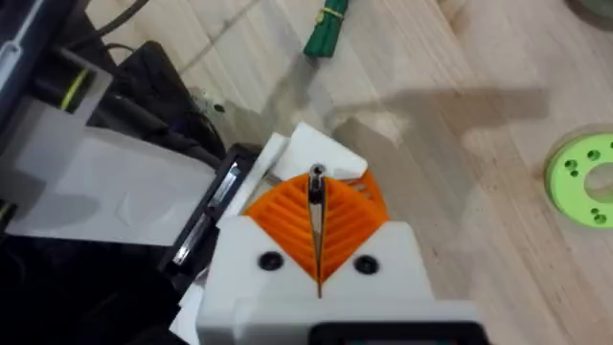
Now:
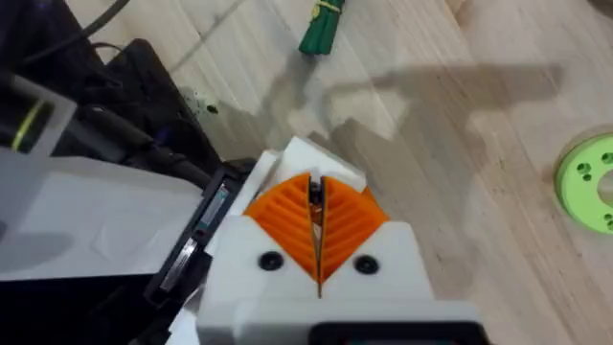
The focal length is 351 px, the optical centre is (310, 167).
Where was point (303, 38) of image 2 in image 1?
[307, 42]
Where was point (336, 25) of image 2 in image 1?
[339, 30]
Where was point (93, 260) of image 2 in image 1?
[117, 227]
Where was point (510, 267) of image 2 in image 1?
[503, 262]
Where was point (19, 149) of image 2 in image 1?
[66, 110]
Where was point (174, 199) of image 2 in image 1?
[192, 176]
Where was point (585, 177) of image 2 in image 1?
[573, 173]
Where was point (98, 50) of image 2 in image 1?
[111, 51]
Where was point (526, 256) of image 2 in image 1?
[518, 251]
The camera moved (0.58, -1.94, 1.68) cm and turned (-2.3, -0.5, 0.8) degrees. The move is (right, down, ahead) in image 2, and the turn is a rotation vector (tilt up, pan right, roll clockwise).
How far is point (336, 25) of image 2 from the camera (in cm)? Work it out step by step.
Match in image 1: (339, 30)
Lens distortion: small
Without the rotation = (339, 30) rotated by (2.3, 0.5, -0.8) degrees = (341, 13)
Shift in y = 13 - 25 = -12 px
Pixels from centre = 13 - 167 = -154 px
Depth = (focal length * move down - pixels from centre * move ahead) / shift = (351 * (-1.94) - (-154) * 1.68) / (-12) = (-680.94 - (-258.72)) / (-12) = -422.22 / (-12) = 35.2 cm
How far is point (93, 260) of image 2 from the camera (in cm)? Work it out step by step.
Match in image 1: (117, 227)
Lens distortion: small
Without the rotation = (117, 227) rotated by (2.3, 0.5, -0.8) degrees = (123, 215)
Shift in y = 215 - 260 = -45 px
Pixels from centre = 215 - 167 = 48 px
Depth = (focal length * move down - pixels from centre * move ahead) / shift = (351 * (-1.94) - 48 * 1.68) / (-45) = (-680.94 - 80.64) / (-45) = -761.58 / (-45) = 16.9 cm
